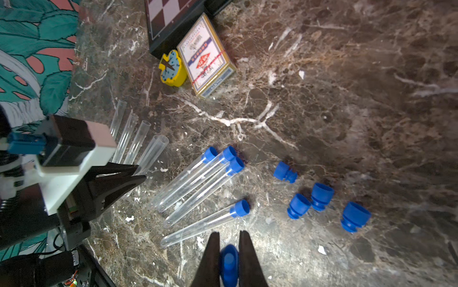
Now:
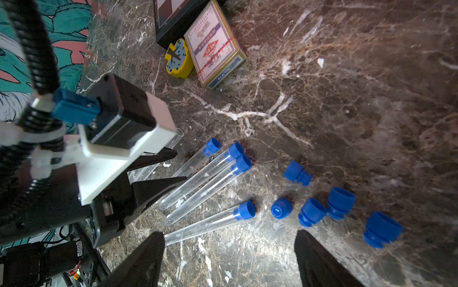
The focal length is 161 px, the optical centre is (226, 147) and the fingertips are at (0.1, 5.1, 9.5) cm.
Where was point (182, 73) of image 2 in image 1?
[176, 82]
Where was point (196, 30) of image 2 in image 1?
[188, 42]
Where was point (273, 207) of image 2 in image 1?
[265, 203]
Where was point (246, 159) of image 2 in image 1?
[239, 161]
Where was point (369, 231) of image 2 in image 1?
[345, 219]
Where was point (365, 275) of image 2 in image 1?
[344, 256]
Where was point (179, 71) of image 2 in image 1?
[174, 81]
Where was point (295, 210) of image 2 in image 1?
[284, 205]
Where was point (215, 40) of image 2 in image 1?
[207, 53]
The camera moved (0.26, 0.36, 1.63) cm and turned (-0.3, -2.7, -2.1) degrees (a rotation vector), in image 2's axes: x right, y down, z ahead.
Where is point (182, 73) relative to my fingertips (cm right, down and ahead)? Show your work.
Match in image 1: (176, 82)
Lens distortion: small
With the camera's turn undone = (176, 82) rotated by (0.3, 2.7, 2.1) degrees = (186, 80)
Shift in y = 80 − 73 = 7 px, too small to triangulate
Depth ≈ 23.6 cm
Right of the camera ≈ -6.6 cm
Down from the camera ≈ -10.2 cm
From the fingertips = (right, down, depth) − fingertips = (-6.6, -10.2, 23.6) − (0.1, 5.1, 9.5) = (-6.7, -15.3, 14.1) cm
Would the fingertips close on that exact spot? no
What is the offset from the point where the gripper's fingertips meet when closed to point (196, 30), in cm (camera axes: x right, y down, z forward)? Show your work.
Match in image 1: (188, 42)
Lens distortion: small
With the camera's turn undone = (188, 42) rotated by (0.3, 2.7, 2.1) degrees = (200, 41)
Shift in y = 41 − 30 = 11 px
Pixels from centre = 41 − 147 = -106 px
Depth = (focal length × move down − pixels from centre × move ahead) / shift = (161 × 0.36 − (-106) × 1.63) / 11 = (57.96 − (-172.78)) / 11 = 230.74 / 11 = 21.0 cm
Right of the camera ≈ -4.0 cm
Down from the camera ≈ -14.3 cm
From the fingertips = (right, down, depth) − fingertips = (-4.0, -14.3, 21.0) − (0.1, 5.1, 9.5) = (-4.1, -19.4, 11.5) cm
Would the fingertips close on that exact spot? no
